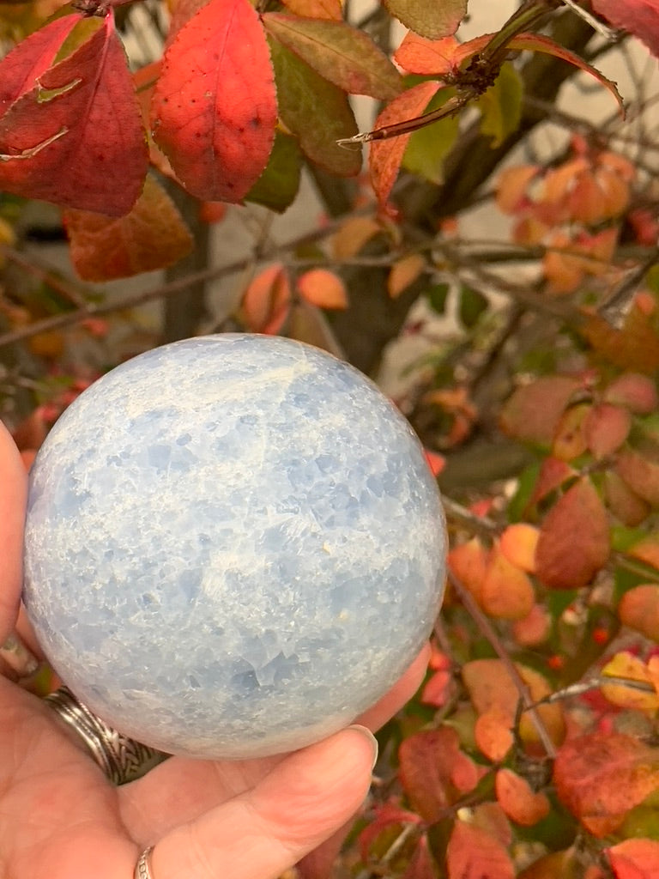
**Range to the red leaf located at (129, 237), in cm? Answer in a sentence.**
The distance from the camera to the red leaf located at (129, 237) is 31.1 cm.

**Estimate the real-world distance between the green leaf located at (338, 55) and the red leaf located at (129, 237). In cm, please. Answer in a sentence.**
The distance separating the green leaf located at (338, 55) and the red leaf located at (129, 237) is roughly 7.5 cm.

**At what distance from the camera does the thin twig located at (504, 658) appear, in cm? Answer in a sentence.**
In camera coordinates, the thin twig located at (504, 658) has a depth of 35.1 cm.

